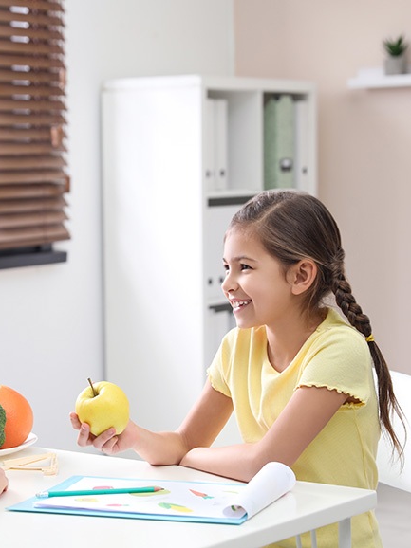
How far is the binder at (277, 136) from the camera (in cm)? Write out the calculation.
Opposite edges: (279, 94), (279, 188)
True size across the line of sight ~ 33.0 cm
Apparent size = 188 - 94 = 94 px
Focal length ~ 1040 px
Distance from the camera = focal length * true size / apparent size = 1040 * 33.0 / 94 = 365.1 cm
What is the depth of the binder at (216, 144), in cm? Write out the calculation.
Opposite edges: (216, 98), (216, 191)
True size across the line of sight ~ 30.4 cm
Apparent size = 191 - 98 = 93 px
Distance from the camera = focal length * true size / apparent size = 1040 * 30.4 / 93 = 340.0 cm
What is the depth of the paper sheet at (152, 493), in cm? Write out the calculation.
Opposite edges: (8, 509), (291, 491)
True size across the line of sight ~ 36.9 cm
Apparent size = sqrt((291 - 8)**2 + (509 - 491)**2) = 284 px
Distance from the camera = focal length * true size / apparent size = 1040 * 36.9 / 284 = 135.1 cm
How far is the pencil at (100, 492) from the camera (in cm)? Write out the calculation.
Opposite edges: (38, 494), (163, 489)
True size across the line of sight ~ 16.9 cm
Apparent size = sqrt((163 - 38)**2 + (494 - 489)**2) = 125 px
Distance from the camera = focal length * true size / apparent size = 1040 * 16.9 / 125 = 140.6 cm
